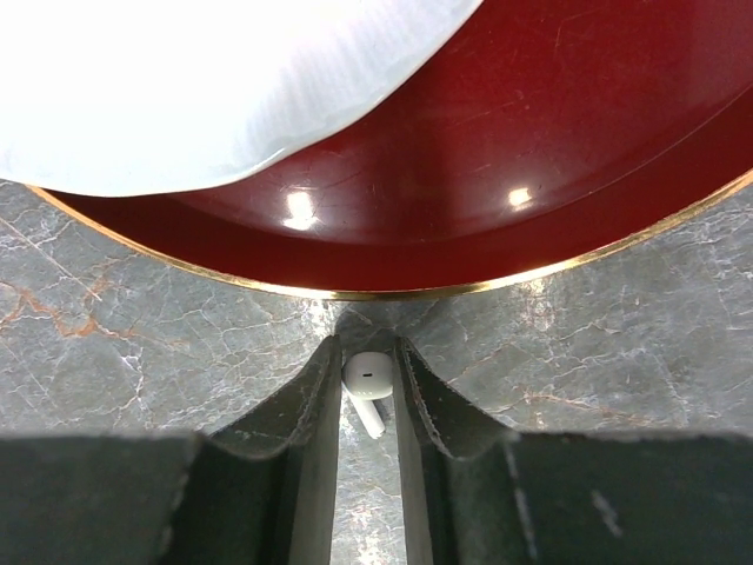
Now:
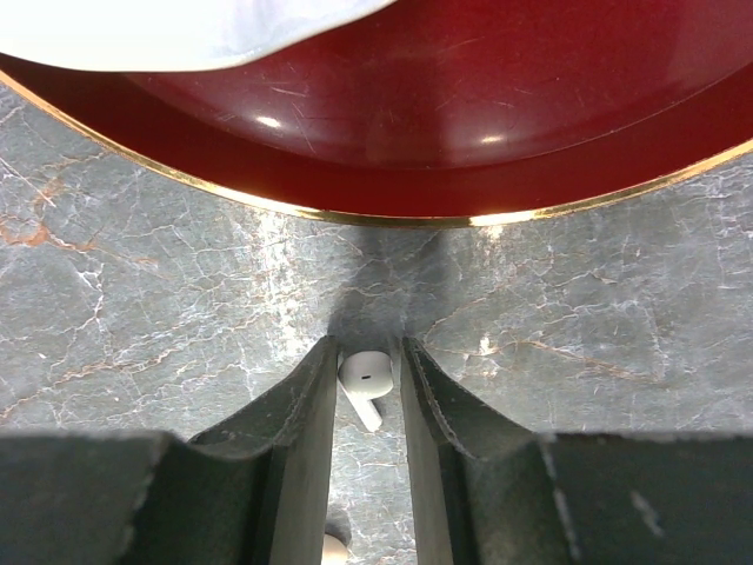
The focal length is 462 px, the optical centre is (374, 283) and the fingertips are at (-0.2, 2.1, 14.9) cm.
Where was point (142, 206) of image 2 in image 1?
[174, 294]
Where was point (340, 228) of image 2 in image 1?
[349, 301]
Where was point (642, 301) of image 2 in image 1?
[651, 348]
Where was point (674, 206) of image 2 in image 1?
[666, 254]
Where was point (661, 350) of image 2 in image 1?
[679, 396]
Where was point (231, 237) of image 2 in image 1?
[252, 316]
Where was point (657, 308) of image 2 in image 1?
[666, 354]
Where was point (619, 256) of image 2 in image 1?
[618, 306]
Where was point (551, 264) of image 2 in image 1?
[552, 319]
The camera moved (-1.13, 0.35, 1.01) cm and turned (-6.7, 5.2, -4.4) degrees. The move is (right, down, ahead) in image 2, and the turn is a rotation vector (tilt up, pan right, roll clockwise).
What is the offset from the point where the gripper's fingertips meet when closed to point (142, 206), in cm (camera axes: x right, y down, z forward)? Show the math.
Same point in image 1: (174, 294)
Lens distortion: small
Corrected for the turn = (174, 294) rotated by (6.7, -5.2, 4.4) degrees = (122, 221)
Disparity in x = 122 - 142 = -20 px
Pixels from centre = 122 - 374 = -252 px
Depth = (focal length × move right - pixels from centre × move ahead) / disparity = (462 × (-1.13) - (-252) × 1.01) / (-20) = (-522.06 - (-254.52)) / (-20) = -267.54 / (-20) = 13.4 cm
Right of the camera = (x - centre x) × depth / focal length = (142 - 374) × 13.4 / 462 = -6.7 cm
Down from the camera = (y - centre y) × depth / focal length = (206 - 283) × 13.4 / 462 = -2.2 cm
From the fingertips = (right, down, depth) - fingertips = (-6.7, -2.2, 13.4) - (-0.2, 2.1, 14.9) = (-6.5, -4.3, -1.5) cm
Would the fingertips close on that exact spot? no
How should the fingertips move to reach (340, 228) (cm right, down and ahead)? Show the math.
Same point in image 1: (349, 301)
Lens distortion: small
Corrected for the turn = (349, 301) rotated by (6.7, -5.2, 4.4) degrees = (307, 243)
Disparity in x = 307 - 340 = -33 px
Pixels from centre = 307 - 374 = -67 px
Depth = (focal length × move right - pixels from centre × move ahead) / disparity = (462 × (-1.13) - (-67) × 1.01) / (-33) = (-522.06 - (-67.67)) / (-33) = -454.39 / (-33) = 13.8 cm
Right of the camera = (x - centre x) × depth / focal length = (340 - 374) × 13.8 / 462 = -1.0 cm
Down from the camera = (y - centre y) × depth / focal length = (228 - 283) × 13.8 / 462 = -1.6 cm
From the fingertips = (right, down, depth) - fingertips = (-1.0, -1.6, 13.8) - (-0.2, 2.1, 14.9) = (-0.8, -3.7, -1.1) cm
Would the fingertips close on that exact spot? no
